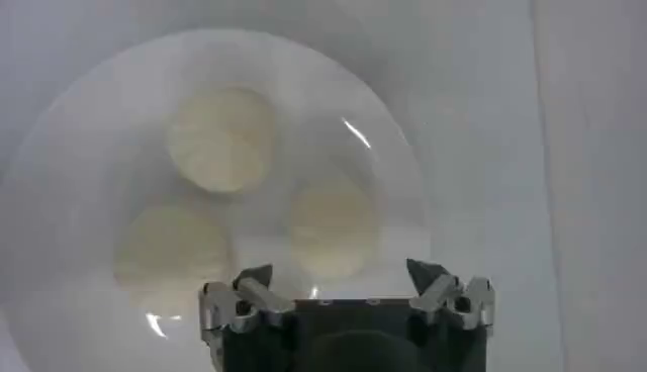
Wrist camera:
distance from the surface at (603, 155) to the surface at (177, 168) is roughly 461 millimetres
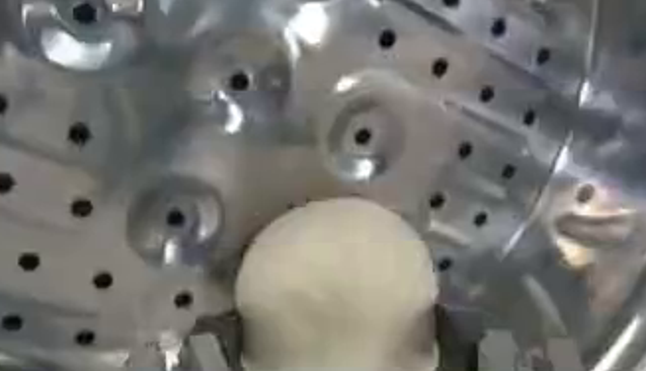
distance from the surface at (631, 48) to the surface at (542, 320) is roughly 105 millimetres
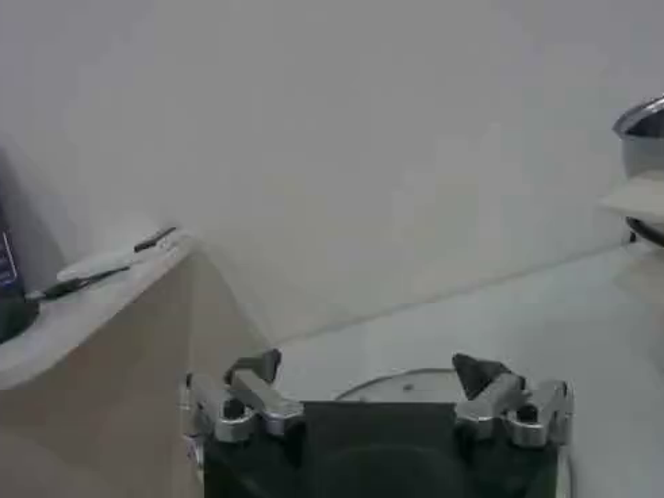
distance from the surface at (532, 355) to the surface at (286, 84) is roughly 455 millimetres
